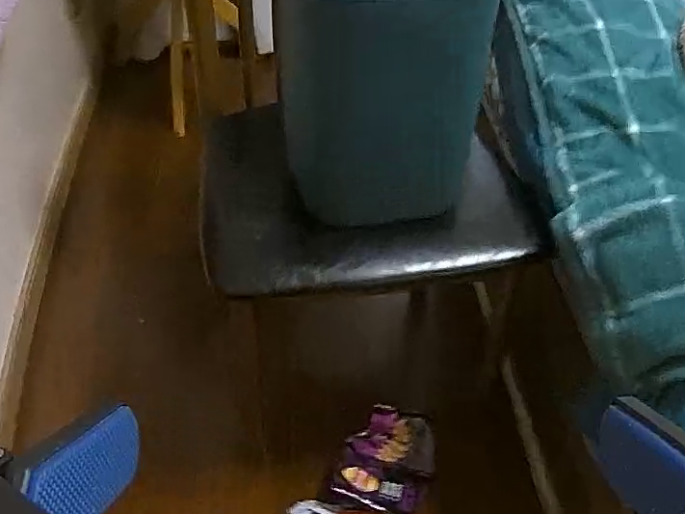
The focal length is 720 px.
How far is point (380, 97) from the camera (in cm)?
70.5
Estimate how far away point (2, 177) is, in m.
1.116
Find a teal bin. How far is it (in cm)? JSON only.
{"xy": [385, 24], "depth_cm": 65.1}
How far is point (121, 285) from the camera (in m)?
1.331
